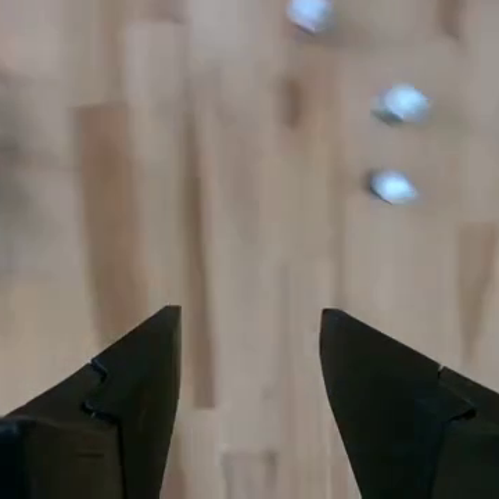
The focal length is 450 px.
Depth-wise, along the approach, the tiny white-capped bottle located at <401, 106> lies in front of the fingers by 18.8 cm.
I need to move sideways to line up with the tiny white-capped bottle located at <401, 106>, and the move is 10.0 cm to the right.
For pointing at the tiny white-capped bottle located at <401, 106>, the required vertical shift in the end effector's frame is up.
